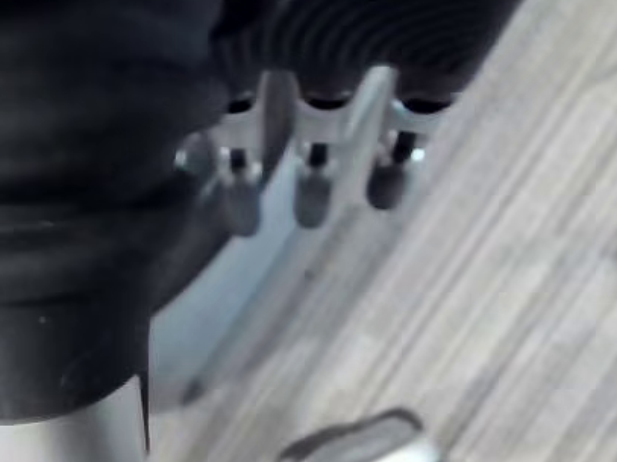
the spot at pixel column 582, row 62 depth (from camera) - 0.581 meters.
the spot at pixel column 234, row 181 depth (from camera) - 0.169 meters.
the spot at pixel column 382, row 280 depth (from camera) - 0.574 meters.
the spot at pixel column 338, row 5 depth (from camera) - 0.080 meters.
